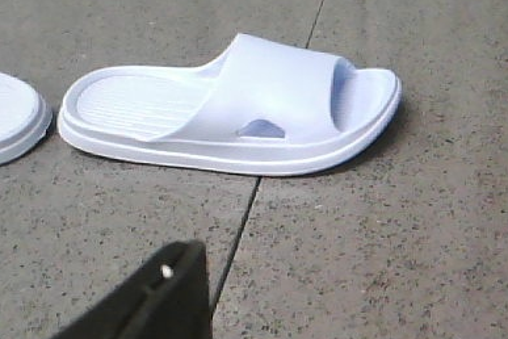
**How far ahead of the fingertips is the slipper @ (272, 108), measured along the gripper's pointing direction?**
293 mm

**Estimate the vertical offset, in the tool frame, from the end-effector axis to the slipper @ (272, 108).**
down by 76 mm

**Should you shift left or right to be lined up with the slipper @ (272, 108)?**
left

